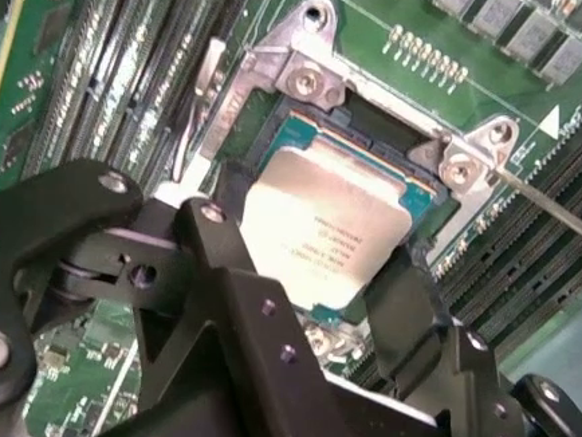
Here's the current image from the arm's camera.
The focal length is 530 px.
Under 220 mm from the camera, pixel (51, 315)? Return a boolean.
True
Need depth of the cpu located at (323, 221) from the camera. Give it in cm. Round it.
14 cm.
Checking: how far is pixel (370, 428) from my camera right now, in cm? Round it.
8 cm.
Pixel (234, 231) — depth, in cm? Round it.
11 cm.
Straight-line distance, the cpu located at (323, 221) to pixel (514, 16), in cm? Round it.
6 cm.
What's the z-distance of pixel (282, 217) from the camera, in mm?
143 mm.
